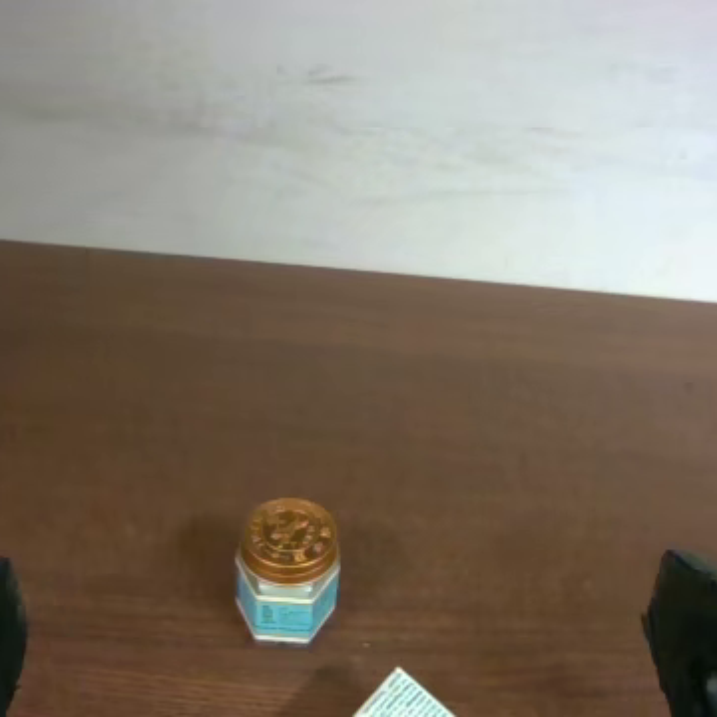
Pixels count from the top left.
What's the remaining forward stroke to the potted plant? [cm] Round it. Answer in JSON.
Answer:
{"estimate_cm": null}
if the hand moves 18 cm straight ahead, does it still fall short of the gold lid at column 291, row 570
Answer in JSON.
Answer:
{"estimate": false}
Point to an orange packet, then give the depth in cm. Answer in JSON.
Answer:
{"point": null, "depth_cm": null}
